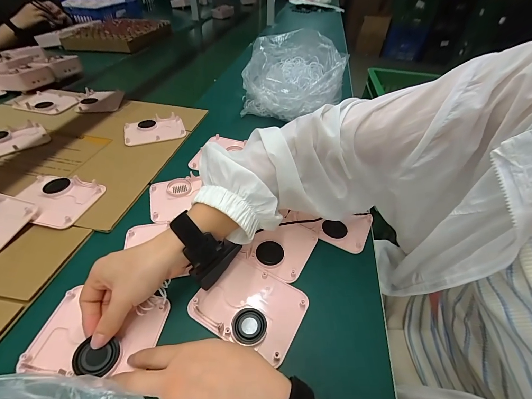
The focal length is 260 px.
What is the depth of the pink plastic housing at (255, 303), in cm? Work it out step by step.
Endpoints: (197, 290), (289, 349)
Real size ≈ 13.3 cm
Size in the image = √((289 − 197)² + (349 − 290)²) = 109 px
Distance = focal length × real size / size in the image = 260 × 13.3 / 109 = 31.7 cm
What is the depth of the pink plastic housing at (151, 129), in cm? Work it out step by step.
Endpoints: (124, 134), (183, 124)
Real size ≈ 13.5 cm
Size in the image = √((183 − 124)² + (134 − 124)²) = 60 px
Distance = focal length × real size / size in the image = 260 × 13.5 / 60 = 58.5 cm
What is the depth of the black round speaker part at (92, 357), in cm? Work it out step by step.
Endpoints: (72, 357), (119, 357)
Real size ≈ 4.7 cm
Size in the image = 119 − 72 = 47 px
Distance = focal length × real size / size in the image = 260 × 4.7 / 47 = 26.0 cm
